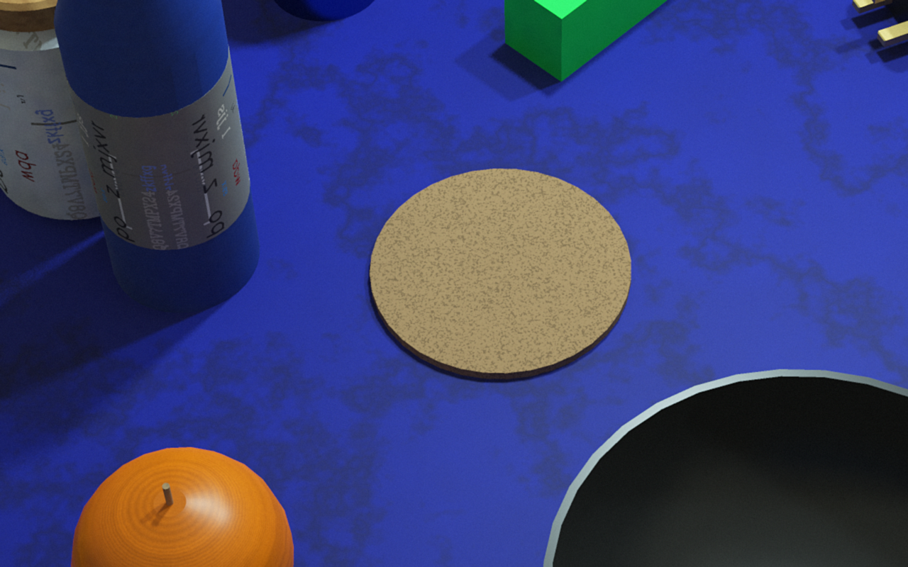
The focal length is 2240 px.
1. How wide is the coaster, so I know how far to open the claw? In millimeters, please.
approx. 104 millimetres
2. Find the distance between the coaster and the camera. In millimeters, please.
approx. 893 millimetres
